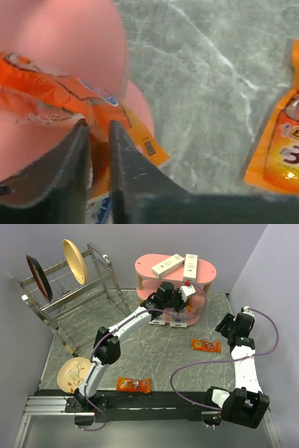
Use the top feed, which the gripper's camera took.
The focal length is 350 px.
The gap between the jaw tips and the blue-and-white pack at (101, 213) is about 8 in.
